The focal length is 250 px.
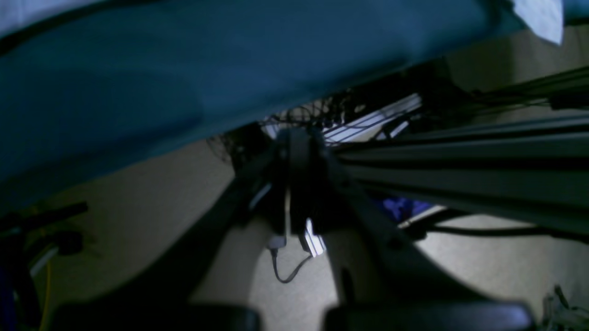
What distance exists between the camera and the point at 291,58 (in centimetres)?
19.6

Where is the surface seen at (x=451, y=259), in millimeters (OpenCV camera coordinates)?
(695, 420, 1140)

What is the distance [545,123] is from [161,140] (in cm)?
27.0

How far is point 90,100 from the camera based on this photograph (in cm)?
16.0

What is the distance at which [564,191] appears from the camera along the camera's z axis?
0.148 metres

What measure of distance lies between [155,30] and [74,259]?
1.010 metres

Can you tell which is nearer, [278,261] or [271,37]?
[271,37]

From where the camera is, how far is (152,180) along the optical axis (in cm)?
87.4

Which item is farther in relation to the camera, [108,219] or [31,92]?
[108,219]

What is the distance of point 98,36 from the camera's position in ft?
0.524

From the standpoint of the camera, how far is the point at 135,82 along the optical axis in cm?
16.7

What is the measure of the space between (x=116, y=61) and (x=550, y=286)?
2003mm

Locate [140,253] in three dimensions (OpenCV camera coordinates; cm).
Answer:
(-55.4, 30.0, 86.7)

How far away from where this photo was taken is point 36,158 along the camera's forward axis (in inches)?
6.03

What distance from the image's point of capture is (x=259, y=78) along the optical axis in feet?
0.625

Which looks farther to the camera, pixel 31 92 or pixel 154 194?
pixel 154 194

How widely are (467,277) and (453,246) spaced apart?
173 mm

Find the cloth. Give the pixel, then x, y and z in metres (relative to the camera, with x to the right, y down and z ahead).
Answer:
(183, 68), at (-0.081, -0.070, 0.175)
